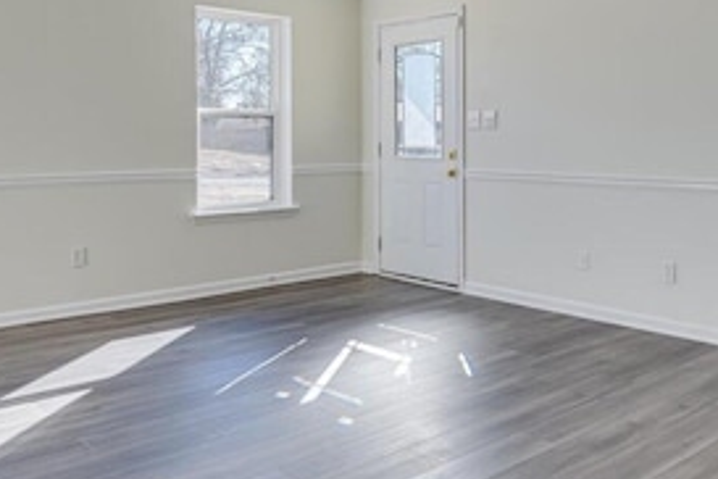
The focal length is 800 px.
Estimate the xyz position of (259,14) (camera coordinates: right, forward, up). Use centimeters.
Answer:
(-78, 628, 180)

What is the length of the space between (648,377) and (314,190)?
3.52 meters

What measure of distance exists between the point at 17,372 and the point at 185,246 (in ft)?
6.18

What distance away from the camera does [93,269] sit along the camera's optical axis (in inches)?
227

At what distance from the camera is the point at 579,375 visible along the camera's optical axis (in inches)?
159

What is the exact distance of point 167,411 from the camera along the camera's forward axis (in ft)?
12.3

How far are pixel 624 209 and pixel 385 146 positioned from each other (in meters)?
2.41

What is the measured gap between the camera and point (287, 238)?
6643mm

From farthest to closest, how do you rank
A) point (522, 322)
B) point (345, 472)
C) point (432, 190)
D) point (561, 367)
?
point (432, 190)
point (522, 322)
point (561, 367)
point (345, 472)

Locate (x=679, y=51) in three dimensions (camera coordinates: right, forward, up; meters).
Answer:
(1.91, 4.45, 1.11)

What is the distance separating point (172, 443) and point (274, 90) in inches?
148

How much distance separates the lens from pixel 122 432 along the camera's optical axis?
353 cm

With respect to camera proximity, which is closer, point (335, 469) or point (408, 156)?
point (335, 469)

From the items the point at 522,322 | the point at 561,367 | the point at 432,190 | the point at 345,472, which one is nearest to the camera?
the point at 345,472

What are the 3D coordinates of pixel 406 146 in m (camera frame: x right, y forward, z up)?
(0.41, 6.56, 0.79)

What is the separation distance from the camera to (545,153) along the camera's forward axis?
5.37m

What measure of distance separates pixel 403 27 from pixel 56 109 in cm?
268

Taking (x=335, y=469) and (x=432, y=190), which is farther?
(x=432, y=190)

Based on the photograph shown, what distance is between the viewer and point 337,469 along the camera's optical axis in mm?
3068

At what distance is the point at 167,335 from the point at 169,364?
2.07ft

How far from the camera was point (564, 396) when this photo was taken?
3.74m

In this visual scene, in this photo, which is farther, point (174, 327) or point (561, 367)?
point (174, 327)

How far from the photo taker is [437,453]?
3.17 m
